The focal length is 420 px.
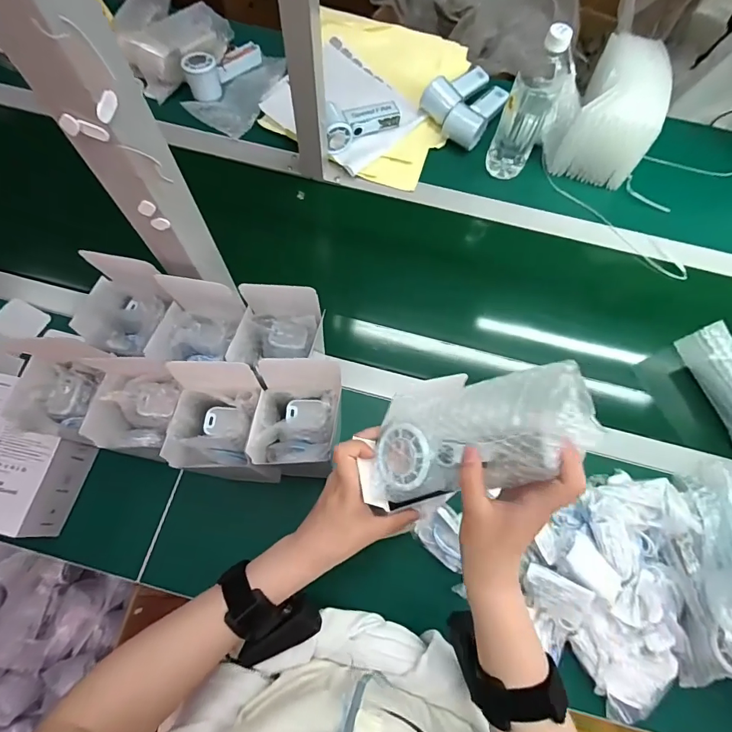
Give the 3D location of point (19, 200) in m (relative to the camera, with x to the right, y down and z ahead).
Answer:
(-1.055, -0.503, 1.279)

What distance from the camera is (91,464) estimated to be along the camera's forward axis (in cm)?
53.9

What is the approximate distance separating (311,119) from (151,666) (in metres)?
0.651

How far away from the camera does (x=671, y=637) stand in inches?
18.68

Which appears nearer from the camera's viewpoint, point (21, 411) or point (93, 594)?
point (21, 411)

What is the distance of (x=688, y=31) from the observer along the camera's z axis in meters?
1.397

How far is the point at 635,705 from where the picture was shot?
0.464m

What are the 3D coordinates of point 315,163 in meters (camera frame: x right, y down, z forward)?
(-0.082, -0.327, 0.678)

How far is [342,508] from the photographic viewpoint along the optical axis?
0.355 meters

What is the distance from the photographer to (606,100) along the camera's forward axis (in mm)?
622

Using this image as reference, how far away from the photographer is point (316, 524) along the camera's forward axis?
363 millimetres

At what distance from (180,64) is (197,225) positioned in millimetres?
562

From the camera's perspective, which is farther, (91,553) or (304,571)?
(91,553)

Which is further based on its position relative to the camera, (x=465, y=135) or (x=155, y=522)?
(x=465, y=135)

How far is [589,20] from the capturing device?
1329 millimetres

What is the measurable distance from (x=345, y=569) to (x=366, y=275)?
29.68 inches

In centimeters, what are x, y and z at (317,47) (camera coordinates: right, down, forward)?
(-6.0, -40.0, 52.8)

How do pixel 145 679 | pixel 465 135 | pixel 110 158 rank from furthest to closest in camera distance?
pixel 465 135
pixel 145 679
pixel 110 158

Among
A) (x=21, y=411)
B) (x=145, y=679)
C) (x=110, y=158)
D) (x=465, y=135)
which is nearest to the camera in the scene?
(x=110, y=158)

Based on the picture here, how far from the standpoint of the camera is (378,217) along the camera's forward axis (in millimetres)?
1026

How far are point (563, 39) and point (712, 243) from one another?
23.06 inches

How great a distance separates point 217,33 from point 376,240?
51.2cm

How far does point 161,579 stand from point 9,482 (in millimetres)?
203
